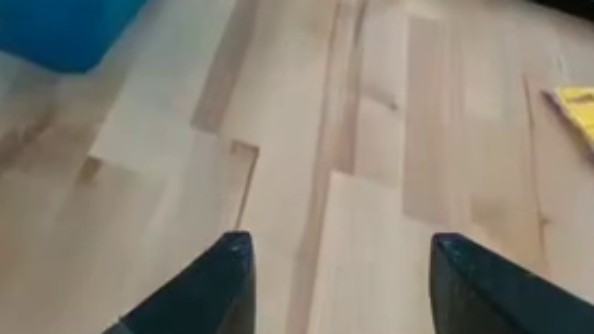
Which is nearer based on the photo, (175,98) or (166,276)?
(166,276)

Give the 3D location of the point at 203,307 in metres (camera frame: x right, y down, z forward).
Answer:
(-0.011, 0.016, 0.079)

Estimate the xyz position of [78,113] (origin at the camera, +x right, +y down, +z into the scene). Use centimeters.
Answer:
(-12.3, -3.0, 38.6)

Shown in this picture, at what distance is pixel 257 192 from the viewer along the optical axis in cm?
38.2

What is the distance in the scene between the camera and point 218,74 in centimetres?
44.2

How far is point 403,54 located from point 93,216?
268 mm

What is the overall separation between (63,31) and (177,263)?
0.15 metres

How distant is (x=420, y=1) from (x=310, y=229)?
0.912 feet

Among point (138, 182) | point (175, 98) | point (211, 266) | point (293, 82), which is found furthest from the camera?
point (293, 82)

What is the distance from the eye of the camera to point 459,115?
481mm

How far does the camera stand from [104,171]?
36.4 cm

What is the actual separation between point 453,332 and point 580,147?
43.6 cm

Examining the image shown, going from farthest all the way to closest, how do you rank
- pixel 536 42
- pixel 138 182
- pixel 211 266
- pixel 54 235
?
pixel 536 42 > pixel 138 182 > pixel 54 235 > pixel 211 266

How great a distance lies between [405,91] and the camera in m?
0.48

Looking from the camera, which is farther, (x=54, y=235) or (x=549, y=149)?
(x=549, y=149)

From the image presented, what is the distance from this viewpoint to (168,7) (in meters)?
0.47

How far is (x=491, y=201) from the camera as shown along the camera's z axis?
0.43 meters

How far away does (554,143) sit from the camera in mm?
488

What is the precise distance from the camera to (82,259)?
326 millimetres

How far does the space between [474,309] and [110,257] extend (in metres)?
0.27

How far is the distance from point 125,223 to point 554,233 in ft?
0.83

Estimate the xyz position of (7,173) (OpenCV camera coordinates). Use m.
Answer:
(-0.146, 0.003, 0.346)

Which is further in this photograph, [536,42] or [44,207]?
[536,42]
